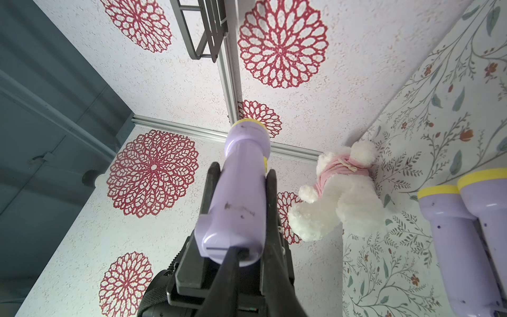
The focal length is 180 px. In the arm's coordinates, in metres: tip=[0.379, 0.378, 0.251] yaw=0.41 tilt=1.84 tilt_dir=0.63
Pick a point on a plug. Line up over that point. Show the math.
Plug: at (219, 242)
Going straight down, the gripper lands at: (252, 256)
Error right in the picture: about -0.005 m
Error up in the picture: about -0.013 m (measured parallel to the ground, though from here the point appears above the landing spot)
Picture right, in the arm's axes = (cos(yaw), sin(yaw)) = (cos(0.41), sin(0.41)) = (0.917, 0.399)
Picture up, in the arm's axes = (-sin(yaw), cos(yaw)) = (-0.399, 0.917)
Move = error right * picture right + error up * picture up = -0.005 * (0.917, 0.399) + (-0.013) * (-0.399, 0.917) = (0.001, -0.014) m
New position = tip + move = (0.379, 0.378) + (0.001, -0.014) = (0.380, 0.364) m
Length of the move = sqrt(0.001^2 + (-0.014)^2) = 0.014 m
Lined up already (within 0.02 m)? 0.014 < 0.02, so yes
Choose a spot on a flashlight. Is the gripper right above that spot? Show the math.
Flashlight: at (240, 192)
Going straight down, the gripper lands at: (252, 256)
Error right in the picture: about 0.022 m (measured parallel to the ground, though from here the point appears left of the landing spot)
Error up in the picture: about -0.020 m (measured parallel to the ground, though from here the point appears above the landing spot)
Picture right, in the arm's axes = (cos(yaw), sin(yaw)) = (cos(0.41), sin(0.41)) = (0.917, 0.399)
Picture up, in the arm's axes = (-sin(yaw), cos(yaw)) = (-0.399, 0.917)
Move = error right * picture right + error up * picture up = 0.022 * (0.917, 0.399) + (-0.020) * (-0.399, 0.917) = (0.028, -0.010) m
New position = tip + move = (0.379, 0.378) + (0.028, -0.010) = (0.407, 0.368) m
Length of the move = sqrt(0.028^2 + (-0.010)^2) = 0.030 m
Lined up (within 0.02 m)? 0.030 >= 0.02, so no
